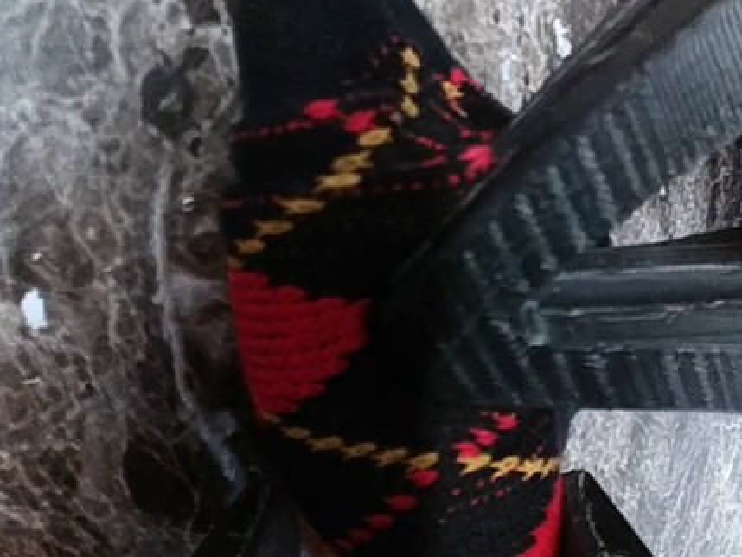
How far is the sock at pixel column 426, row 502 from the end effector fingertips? 0.7 in.
